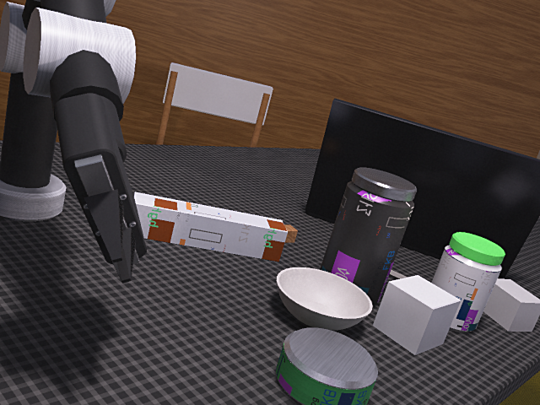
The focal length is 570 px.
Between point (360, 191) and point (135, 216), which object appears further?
point (360, 191)

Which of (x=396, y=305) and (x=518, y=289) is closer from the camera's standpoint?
(x=396, y=305)

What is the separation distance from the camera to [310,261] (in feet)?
2.510

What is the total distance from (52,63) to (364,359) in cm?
36.4

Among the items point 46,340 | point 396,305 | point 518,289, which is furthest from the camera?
point 518,289

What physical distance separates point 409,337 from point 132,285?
0.296 metres

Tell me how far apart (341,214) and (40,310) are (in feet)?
1.114

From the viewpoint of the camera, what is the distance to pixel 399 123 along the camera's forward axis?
814 mm

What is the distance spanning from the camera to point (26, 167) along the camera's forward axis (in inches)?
25.57

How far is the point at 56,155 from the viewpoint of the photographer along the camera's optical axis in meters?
0.901

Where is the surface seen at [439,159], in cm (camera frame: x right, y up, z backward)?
(24.5, 6.2, -82.4)

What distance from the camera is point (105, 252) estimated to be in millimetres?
444

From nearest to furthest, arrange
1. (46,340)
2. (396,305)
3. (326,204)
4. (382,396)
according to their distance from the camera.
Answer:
1. (46,340)
2. (382,396)
3. (396,305)
4. (326,204)

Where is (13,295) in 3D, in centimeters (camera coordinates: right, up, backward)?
(-23.0, -8.4, -51.2)

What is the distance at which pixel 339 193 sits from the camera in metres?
0.909

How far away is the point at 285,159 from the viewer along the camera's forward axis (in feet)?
4.239

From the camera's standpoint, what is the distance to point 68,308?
0.516 metres

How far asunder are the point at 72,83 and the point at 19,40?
0.183 meters

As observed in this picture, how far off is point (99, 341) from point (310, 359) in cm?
17.8

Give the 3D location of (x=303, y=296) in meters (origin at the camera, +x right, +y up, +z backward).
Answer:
(0.038, -0.107, -0.647)

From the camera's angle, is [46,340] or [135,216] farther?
[46,340]

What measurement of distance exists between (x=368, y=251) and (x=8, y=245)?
1.275 feet

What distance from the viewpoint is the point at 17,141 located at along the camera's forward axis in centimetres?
63.8
